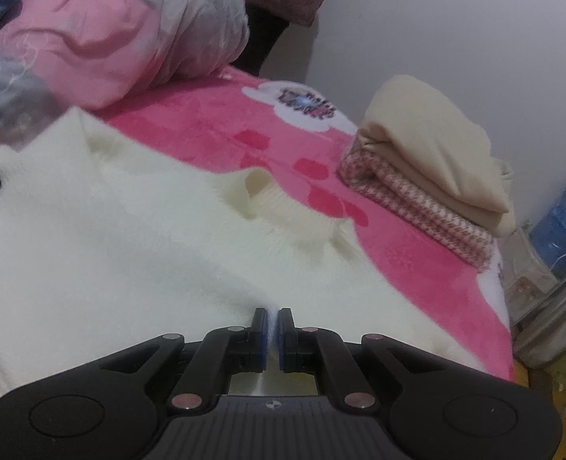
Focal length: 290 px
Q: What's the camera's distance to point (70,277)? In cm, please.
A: around 13.3 cm
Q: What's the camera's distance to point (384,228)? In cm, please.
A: around 32.3 cm
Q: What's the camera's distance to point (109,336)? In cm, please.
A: around 11.8 cm
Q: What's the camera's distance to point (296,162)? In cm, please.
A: around 37.2 cm
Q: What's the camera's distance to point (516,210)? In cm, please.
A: around 104.3 cm
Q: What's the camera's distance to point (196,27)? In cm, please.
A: around 34.9 cm
